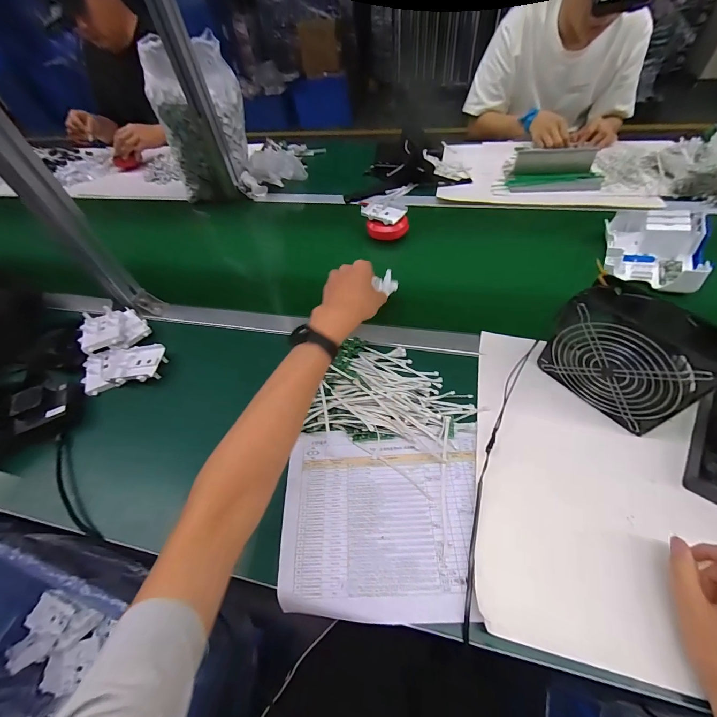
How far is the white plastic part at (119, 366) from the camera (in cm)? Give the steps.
Opposite edges: (82, 381), (167, 359)
Physical span: about 14.8 cm
Apparent span = sqrt((167 - 82)^2 + (381 - 359)^2) = 88 px
Focal length: about 330 px
Distance from the camera = focal length * physical span / apparent span = 330 * 14.8 / 88 = 55.5 cm
